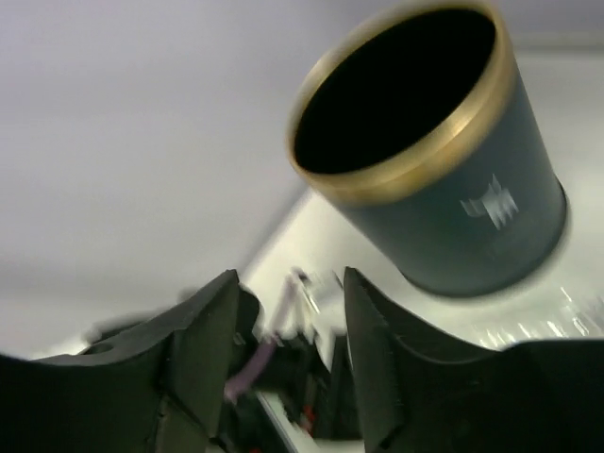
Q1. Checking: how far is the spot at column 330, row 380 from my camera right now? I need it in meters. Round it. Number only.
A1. 0.34

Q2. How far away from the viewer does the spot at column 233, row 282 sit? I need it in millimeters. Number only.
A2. 134

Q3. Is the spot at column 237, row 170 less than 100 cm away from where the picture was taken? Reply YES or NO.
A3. YES

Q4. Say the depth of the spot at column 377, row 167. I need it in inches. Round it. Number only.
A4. 11

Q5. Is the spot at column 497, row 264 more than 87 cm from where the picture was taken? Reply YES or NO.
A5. NO

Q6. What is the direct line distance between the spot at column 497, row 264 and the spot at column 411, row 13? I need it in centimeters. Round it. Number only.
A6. 28

